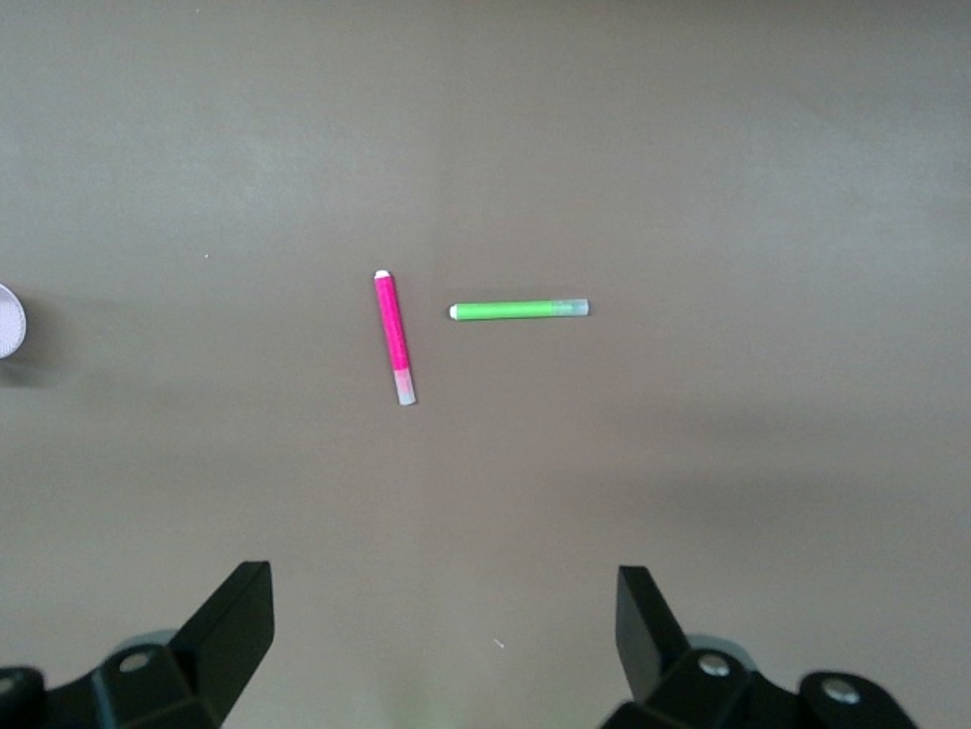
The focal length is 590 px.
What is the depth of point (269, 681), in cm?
65.4
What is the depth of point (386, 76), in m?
0.540
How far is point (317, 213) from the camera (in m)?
0.563
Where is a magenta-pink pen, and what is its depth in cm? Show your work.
Pixel: (383, 280)
Edge pixels: (381, 270), (408, 402)
Apparent span = sqrt((408 - 381)^2 + (402 - 270)^2) = 135 px
Physical span: about 13.2 cm
Depth = focal length * physical span / apparent span = 590 * 13.2 / 135 = 57.7 cm
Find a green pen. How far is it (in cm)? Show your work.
Pixel: (568, 307)
Edge pixels: (449, 312), (587, 307)
Apparent span = sqrt((587 - 449)^2 + (312 - 307)^2) = 138 px
Physical span: about 13.4 cm
Depth = focal length * physical span / apparent span = 590 * 13.4 / 138 = 57.3 cm
